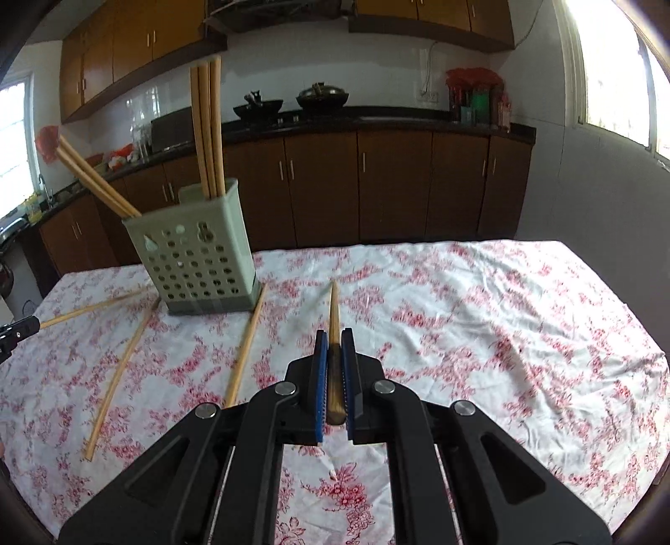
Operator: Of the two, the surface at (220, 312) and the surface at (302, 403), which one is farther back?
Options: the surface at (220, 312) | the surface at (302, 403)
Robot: the surface at (220, 312)
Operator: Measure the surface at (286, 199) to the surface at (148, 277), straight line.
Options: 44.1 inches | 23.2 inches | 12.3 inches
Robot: 44.1 inches
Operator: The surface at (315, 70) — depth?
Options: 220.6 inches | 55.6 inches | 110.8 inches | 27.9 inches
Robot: 55.6 inches
